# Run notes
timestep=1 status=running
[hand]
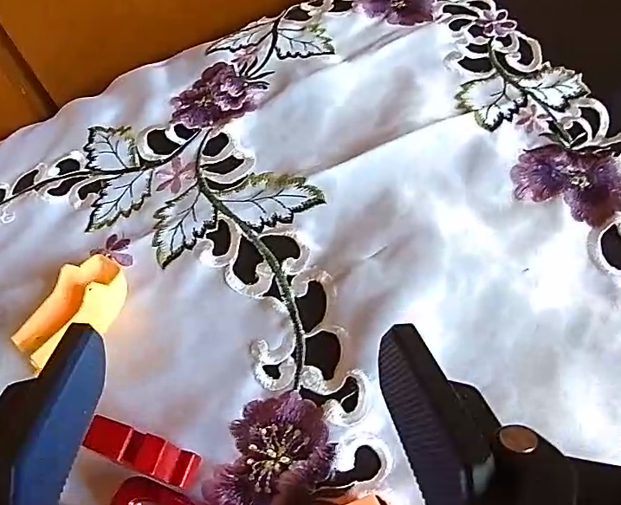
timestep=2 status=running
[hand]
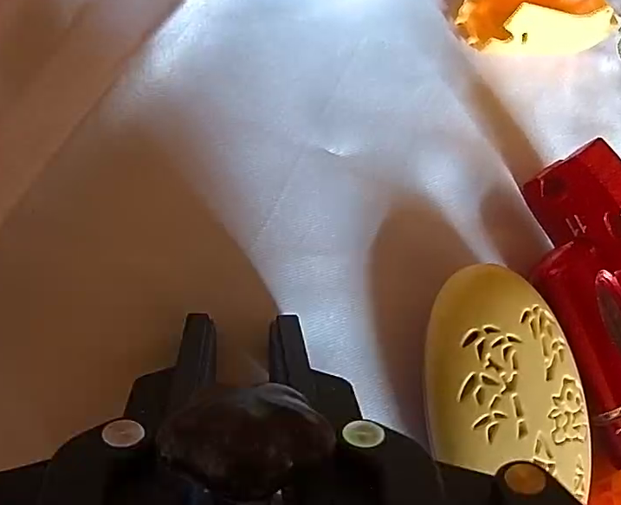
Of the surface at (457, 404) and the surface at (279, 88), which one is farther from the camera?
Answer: the surface at (279, 88)
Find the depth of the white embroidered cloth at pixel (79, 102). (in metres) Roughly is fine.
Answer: 0.13 metres
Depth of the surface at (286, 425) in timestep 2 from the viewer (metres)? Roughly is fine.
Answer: 0.08 metres
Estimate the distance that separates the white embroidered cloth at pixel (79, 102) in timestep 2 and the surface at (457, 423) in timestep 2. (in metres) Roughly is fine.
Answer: 0.13 metres
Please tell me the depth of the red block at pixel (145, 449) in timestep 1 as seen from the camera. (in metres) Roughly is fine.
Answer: 0.19 metres
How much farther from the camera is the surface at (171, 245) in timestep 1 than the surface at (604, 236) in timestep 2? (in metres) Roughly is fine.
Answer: 0.14 metres
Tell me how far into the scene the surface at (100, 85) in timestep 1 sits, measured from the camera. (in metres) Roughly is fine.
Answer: 0.42 metres
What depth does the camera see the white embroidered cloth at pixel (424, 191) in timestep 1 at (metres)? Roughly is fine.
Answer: 0.26 metres
